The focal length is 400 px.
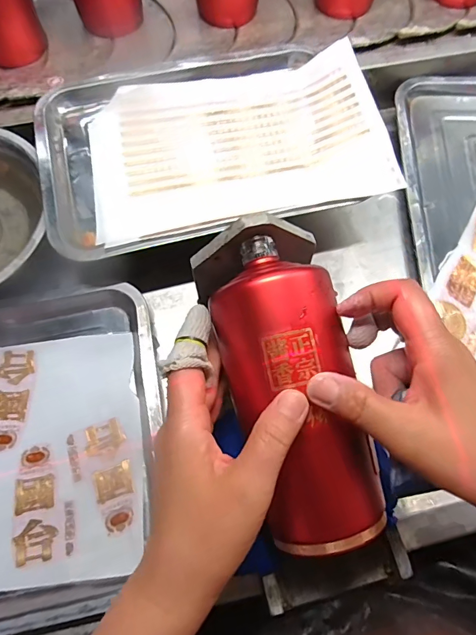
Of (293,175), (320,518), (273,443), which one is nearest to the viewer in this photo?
(273,443)

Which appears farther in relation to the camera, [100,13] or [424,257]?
[100,13]

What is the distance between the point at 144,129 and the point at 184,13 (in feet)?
0.746

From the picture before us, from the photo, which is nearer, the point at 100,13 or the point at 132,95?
the point at 132,95

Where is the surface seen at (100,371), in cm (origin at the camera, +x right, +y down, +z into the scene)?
(-12.2, 4.7, 35.7)

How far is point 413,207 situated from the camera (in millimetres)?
422

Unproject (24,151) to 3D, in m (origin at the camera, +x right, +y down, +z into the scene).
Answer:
(-0.211, -0.163, 0.398)

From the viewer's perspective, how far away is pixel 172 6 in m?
0.520

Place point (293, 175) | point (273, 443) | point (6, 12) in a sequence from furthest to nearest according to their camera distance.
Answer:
point (6, 12), point (293, 175), point (273, 443)

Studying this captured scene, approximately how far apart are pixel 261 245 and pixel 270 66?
26.7 centimetres

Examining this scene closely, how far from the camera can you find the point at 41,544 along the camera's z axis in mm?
312

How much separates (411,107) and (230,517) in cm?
49.5

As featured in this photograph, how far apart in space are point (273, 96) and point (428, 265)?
237mm

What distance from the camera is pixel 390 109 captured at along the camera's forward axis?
475 mm

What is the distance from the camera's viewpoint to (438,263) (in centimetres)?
40.8

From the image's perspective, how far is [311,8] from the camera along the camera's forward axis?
0.520 m

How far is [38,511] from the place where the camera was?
0.322 meters

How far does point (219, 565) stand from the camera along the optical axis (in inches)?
7.84

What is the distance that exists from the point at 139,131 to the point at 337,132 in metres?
0.197

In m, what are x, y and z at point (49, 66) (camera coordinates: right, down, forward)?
(-0.224, -0.297, 0.479)

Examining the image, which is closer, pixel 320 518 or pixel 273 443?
pixel 273 443

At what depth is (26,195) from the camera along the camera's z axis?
0.419 m

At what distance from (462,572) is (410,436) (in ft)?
0.779
